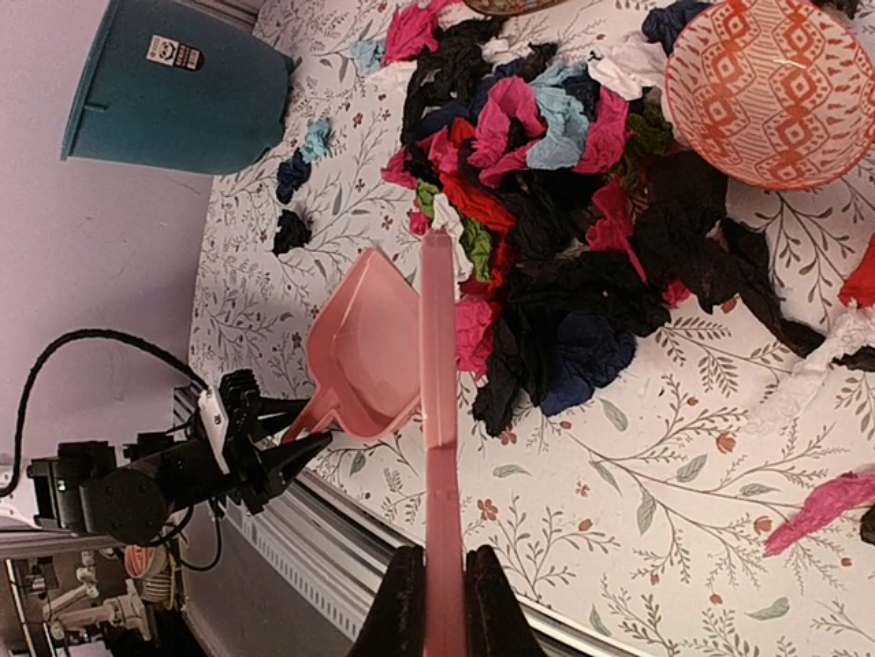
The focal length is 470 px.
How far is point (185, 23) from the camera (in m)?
0.400
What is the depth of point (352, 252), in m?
0.447
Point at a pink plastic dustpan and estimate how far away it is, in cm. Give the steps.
Pixel: (362, 342)
Edges: (348, 433), (390, 262)
Size in pixels = √((390 − 348)² + (433 − 262)²) = 176 px
Physical size ≈ 15.7 cm
Distance from the camera = focal length × physical size / size in pixels = 470 × 15.7 / 176 = 41.9 cm
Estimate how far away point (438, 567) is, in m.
0.082
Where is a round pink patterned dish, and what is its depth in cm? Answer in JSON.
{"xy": [770, 88], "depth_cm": 20.3}
